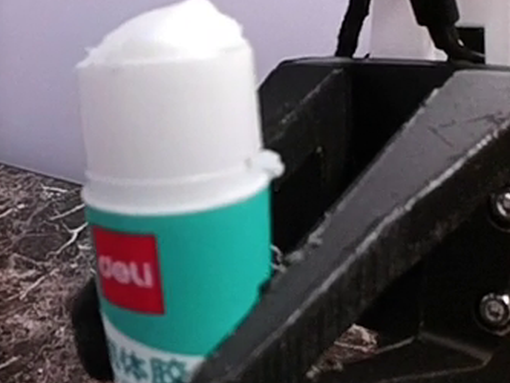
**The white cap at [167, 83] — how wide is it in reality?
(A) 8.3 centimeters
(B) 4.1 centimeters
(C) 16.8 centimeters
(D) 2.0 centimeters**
D

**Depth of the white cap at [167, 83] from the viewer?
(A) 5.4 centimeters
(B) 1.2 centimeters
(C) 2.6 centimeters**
A

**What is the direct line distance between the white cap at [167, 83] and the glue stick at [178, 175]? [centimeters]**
1.0 centimeters

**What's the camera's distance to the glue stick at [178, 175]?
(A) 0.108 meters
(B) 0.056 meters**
B

